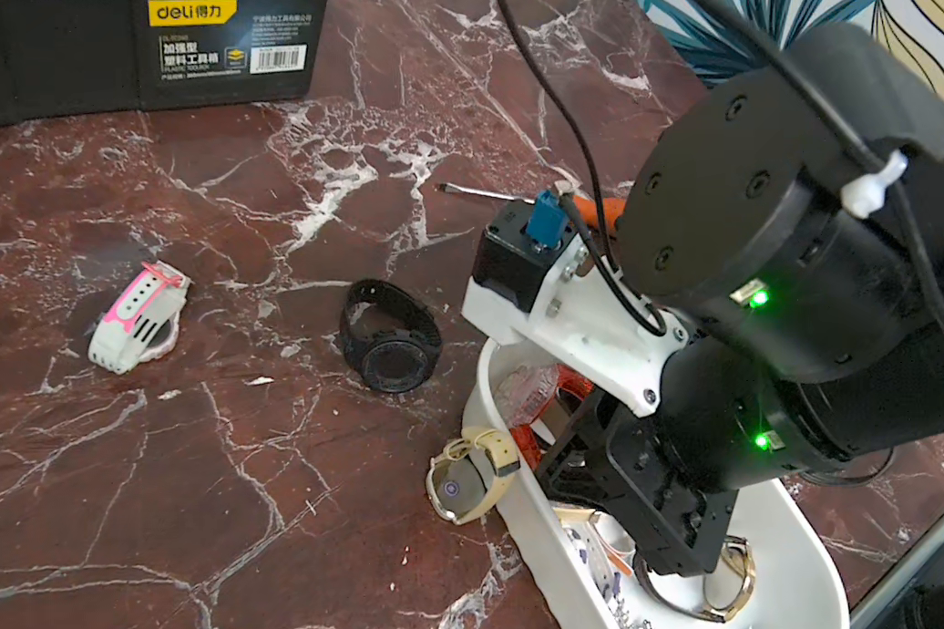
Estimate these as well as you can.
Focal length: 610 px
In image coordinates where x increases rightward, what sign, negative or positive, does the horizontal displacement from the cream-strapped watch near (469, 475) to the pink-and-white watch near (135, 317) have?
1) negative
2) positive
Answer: 1
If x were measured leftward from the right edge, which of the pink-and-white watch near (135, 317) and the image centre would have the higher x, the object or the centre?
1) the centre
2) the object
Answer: 2
